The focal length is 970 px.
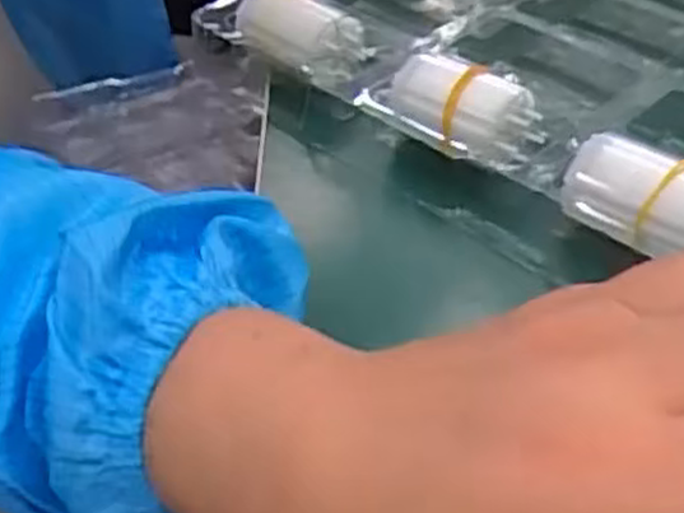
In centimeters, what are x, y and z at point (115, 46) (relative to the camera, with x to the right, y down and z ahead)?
(-33.4, -30.9, 144.1)

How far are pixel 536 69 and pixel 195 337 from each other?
31.1 cm

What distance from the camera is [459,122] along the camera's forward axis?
40.9 centimetres

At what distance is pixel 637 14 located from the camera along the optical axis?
525 mm

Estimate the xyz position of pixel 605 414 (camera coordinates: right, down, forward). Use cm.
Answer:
(4.8, 2.9, 17.3)

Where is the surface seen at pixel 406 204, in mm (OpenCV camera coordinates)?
(28, -23, 422)

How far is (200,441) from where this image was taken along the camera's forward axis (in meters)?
0.23

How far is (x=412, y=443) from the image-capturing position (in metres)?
0.19

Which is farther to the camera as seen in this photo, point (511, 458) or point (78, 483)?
point (78, 483)

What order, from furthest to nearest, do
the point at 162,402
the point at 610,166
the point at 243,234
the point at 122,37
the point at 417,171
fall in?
the point at 122,37 → the point at 417,171 → the point at 610,166 → the point at 243,234 → the point at 162,402

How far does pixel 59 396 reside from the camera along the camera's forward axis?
0.801 ft

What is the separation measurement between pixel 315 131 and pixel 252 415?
0.822 feet

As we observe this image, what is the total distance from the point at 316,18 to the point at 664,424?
33.3 cm

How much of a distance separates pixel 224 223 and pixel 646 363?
0.506 feet

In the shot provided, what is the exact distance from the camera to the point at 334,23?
456mm

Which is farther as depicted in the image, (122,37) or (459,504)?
(122,37)

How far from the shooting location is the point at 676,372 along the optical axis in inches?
7.02

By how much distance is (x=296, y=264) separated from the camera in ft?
1.04

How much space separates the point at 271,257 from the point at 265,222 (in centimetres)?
1.2

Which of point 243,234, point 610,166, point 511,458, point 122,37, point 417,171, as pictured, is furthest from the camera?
point 122,37

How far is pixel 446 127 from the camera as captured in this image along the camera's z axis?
1.359 feet

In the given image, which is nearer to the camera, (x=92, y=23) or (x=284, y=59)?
(x=284, y=59)

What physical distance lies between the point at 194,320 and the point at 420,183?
7.19 inches
